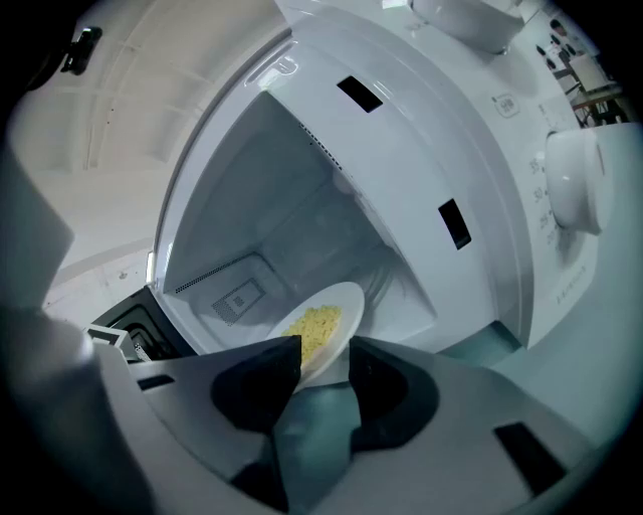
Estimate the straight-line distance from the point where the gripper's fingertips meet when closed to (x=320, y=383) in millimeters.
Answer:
72

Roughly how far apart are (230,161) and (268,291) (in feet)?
1.110

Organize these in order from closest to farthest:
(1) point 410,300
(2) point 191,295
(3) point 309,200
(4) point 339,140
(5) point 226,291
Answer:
(4) point 339,140, (1) point 410,300, (2) point 191,295, (5) point 226,291, (3) point 309,200

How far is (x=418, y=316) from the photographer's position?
9.6cm

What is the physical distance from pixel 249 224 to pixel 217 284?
0.140 meters

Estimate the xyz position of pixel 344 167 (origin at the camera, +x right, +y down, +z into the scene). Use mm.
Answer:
(10, -45, 65)

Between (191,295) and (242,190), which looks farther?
(191,295)

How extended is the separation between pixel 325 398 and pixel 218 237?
24.9 cm

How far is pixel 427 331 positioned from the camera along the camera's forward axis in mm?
86

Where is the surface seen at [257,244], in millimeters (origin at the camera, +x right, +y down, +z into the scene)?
(-172, -43, 375)

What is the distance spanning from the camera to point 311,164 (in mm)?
193

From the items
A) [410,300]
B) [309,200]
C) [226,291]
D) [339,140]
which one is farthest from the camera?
[309,200]

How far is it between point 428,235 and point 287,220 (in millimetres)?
349

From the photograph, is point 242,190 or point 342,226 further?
point 342,226

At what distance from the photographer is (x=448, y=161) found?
4.7 centimetres

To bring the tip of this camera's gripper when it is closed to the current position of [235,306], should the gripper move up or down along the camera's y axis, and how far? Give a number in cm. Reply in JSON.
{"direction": "down", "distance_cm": 4.2}

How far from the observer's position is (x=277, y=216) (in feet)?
1.035

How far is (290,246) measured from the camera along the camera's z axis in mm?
399

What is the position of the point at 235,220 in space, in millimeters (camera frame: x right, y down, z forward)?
(-126, -58, 195)

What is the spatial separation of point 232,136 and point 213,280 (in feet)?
0.888

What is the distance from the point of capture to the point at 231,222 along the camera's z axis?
19.1 cm

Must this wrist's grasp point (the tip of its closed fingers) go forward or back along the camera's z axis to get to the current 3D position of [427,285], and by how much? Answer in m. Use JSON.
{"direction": "back", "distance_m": 0.032}

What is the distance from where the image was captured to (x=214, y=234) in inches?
7.09

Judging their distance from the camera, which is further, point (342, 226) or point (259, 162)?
point (342, 226)

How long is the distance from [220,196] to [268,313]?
28.2 centimetres

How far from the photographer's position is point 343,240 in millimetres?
358

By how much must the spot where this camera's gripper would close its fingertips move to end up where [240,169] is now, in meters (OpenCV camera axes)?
(-0.065, -0.132, 0.003)
